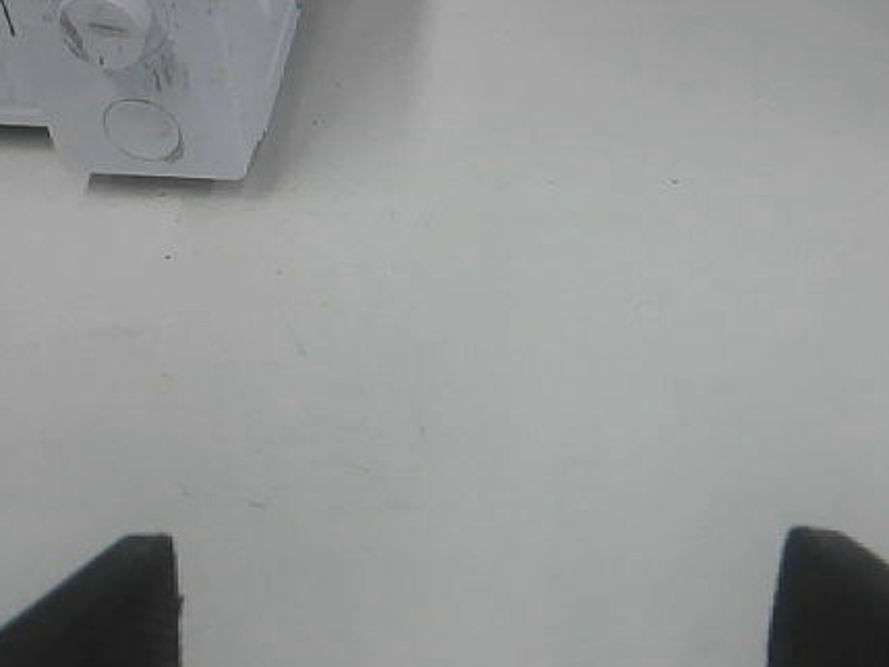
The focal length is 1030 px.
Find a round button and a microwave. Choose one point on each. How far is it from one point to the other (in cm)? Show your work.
Round button: at (141, 129), depth ≈ 49.8 cm
Microwave: at (106, 13), depth ≈ 43.4 cm
Gap across the image ≈ 3.6 cm
Depth gap = 49.8 − 43.4 = 6.4 cm
Straight-line distance = √(gap across the image² + depth gap²) = √(3.6² + 6.4²) = 7.3 cm
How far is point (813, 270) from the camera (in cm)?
51.0
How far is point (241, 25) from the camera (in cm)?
48.6
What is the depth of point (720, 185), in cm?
55.1
